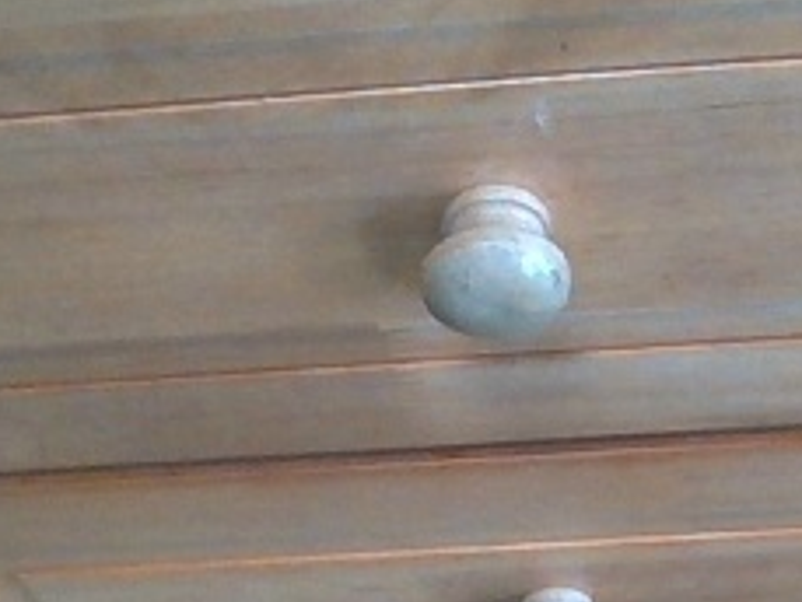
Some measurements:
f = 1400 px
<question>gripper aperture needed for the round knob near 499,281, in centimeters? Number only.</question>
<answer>2.2</answer>
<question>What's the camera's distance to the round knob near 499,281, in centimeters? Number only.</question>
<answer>22.3</answer>
